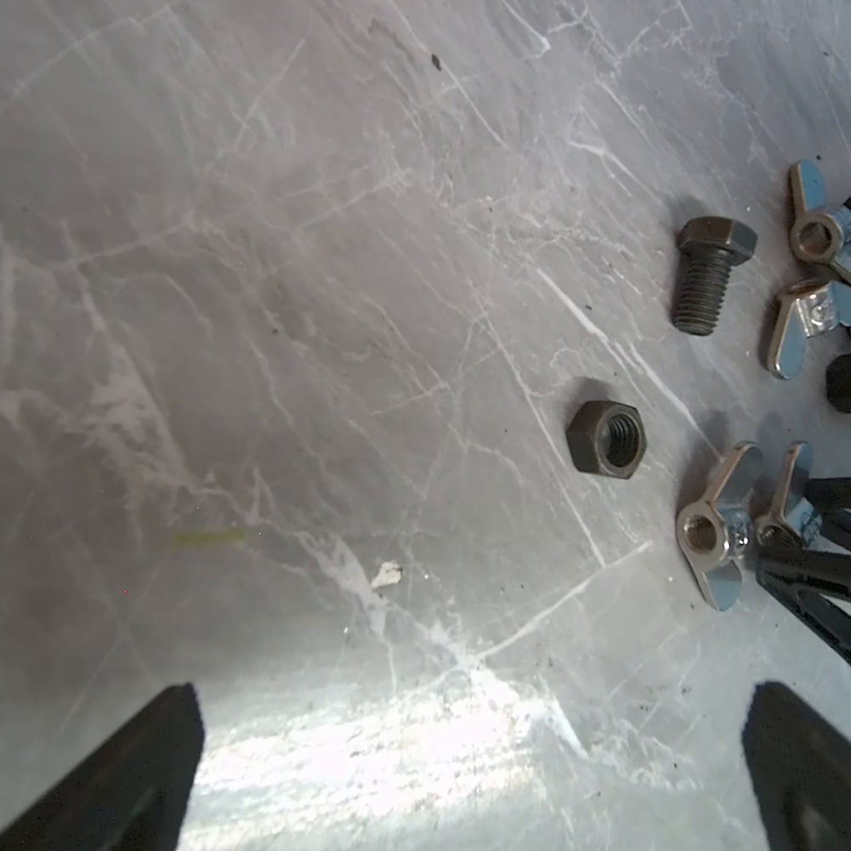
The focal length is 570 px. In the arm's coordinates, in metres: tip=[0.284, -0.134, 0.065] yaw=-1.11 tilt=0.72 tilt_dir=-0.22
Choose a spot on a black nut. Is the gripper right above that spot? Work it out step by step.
Black nut: pixel (607, 428)
Where the gripper would land: (364, 629)
Offset right in the picture ≈ 0.074 m
Offset up in the picture ≈ 0.046 m
Picture right, in the arm's axes = (cos(yaw), sin(yaw)) = (cos(-1.11), sin(-1.11)) = (0.445, -0.896)
Picture up, in the arm's axes = (-sin(yaw), cos(yaw)) = (0.896, 0.445)
Move = offset right · picture right + offset up · picture up = 0.074 · (0.445, -0.896) + 0.046 · (0.896, 0.445) = (0.074, -0.046) m
Target = tip + move = (0.284, -0.134) + (0.074, -0.046) = (0.358, -0.180) m
Distance to move = √(0.074² + (-0.046)²) = 0.087 m
Lined up (within 0.02 m)? 0.087 ≥ 0.02, so no
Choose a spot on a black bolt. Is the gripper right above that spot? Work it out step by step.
Black bolt: pixel (714, 241)
Where the gripper would land: (364, 629)
Offset right in the picture ≈ 0.107 m
Offset up in the picture ≈ 0.102 m
Picture right, in the arm's axes = (cos(yaw), sin(yaw)) = (cos(-1.11), sin(-1.11)) = (0.445, -0.896)
Picture up, in the arm's axes = (-sin(yaw), cos(yaw)) = (0.896, 0.445)
Move = offset right · picture right + offset up · picture up = 0.107 · (0.445, -0.896) + 0.102 · (0.896, 0.445) = (0.139, -0.050) m
Target = tip + move = (0.284, -0.134) + (0.139, -0.050) = (0.423, -0.184) m
Distance to move = √(0.139² + (-0.050)²) = 0.148 m
Lined up (within 0.02 m)? 0.148 ≥ 0.02, so no
